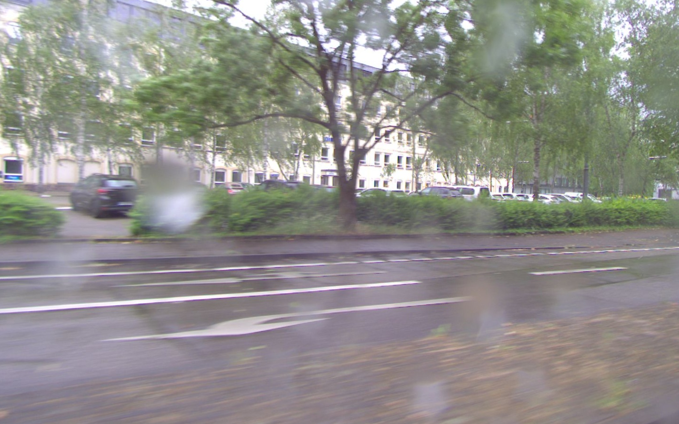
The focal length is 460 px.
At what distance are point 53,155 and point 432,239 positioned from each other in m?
41.9

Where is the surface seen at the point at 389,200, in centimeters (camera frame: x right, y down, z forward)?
(181, -40, 1657)

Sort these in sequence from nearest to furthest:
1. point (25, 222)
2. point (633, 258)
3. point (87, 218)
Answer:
point (633, 258) < point (25, 222) < point (87, 218)

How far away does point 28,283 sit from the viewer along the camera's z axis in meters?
11.8

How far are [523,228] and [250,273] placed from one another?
1156 cm

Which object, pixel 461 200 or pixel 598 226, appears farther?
pixel 598 226

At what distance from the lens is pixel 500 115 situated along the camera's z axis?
1380 centimetres

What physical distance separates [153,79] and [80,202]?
10.7 meters

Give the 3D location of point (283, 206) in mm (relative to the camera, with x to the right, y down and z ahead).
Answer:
(-1704, -169, 14528)

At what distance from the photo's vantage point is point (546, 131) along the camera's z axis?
21.2 meters

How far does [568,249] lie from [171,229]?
11238 mm

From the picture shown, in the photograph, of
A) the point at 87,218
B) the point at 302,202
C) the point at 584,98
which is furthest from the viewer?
the point at 584,98

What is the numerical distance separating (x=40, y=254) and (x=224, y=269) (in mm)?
4655

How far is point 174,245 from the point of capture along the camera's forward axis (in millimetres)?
11439

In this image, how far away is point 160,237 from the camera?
12582 mm

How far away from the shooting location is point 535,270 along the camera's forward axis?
28.6 feet

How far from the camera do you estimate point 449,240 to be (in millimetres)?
14188

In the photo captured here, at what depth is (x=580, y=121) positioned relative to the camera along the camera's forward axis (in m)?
21.5

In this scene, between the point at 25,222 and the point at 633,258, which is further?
the point at 25,222

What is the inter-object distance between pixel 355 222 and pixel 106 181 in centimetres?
962

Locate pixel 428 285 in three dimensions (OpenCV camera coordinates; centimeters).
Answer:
(325, 255, 1672)

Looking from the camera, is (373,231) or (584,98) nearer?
(373,231)

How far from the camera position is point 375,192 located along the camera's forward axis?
16704 mm
